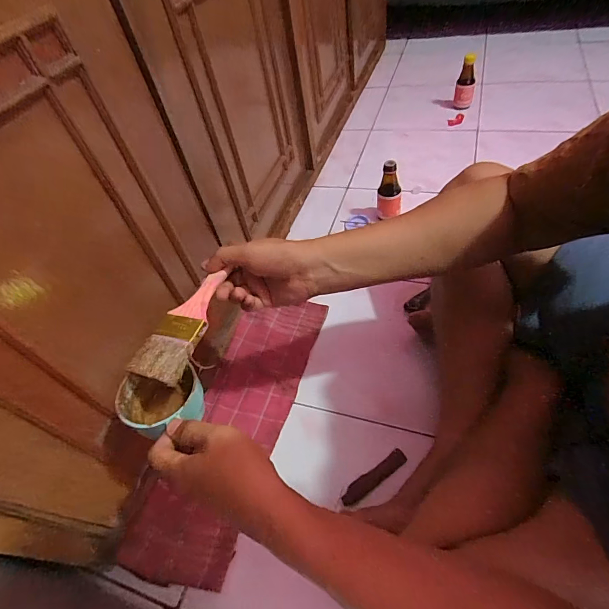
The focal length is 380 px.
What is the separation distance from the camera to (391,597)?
24.8cm

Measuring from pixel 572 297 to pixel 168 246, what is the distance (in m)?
0.545

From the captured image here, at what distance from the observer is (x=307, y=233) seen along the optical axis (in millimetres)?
1011

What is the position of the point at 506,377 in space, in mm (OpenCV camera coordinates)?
(266, 97, 499)

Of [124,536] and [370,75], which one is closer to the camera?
[124,536]

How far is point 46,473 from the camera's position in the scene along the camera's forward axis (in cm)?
41.7

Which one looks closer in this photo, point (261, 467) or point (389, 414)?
point (261, 467)

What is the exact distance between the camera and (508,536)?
34.3 centimetres

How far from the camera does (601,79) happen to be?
122.2 centimetres

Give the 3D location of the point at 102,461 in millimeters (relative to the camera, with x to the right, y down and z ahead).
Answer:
(-263, 205, 494)

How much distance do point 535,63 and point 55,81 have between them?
5.405 feet

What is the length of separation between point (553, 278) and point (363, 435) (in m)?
0.345

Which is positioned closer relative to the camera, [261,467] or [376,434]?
[261,467]

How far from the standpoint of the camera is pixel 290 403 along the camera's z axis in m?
0.628

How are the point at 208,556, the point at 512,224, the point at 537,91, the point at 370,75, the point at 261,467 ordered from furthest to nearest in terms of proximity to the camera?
the point at 370,75 > the point at 537,91 > the point at 208,556 > the point at 512,224 > the point at 261,467

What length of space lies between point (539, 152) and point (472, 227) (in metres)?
0.884

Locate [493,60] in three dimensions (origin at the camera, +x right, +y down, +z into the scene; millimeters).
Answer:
(714, -922, 1425)

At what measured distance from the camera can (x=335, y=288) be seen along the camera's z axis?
1.396ft

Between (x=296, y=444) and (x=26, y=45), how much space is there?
547 mm

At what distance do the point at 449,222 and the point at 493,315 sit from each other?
205mm

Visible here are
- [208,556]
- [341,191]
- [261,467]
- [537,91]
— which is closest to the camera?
[261,467]

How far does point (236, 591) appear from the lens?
0.481m

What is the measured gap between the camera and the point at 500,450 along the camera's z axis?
1.444 feet
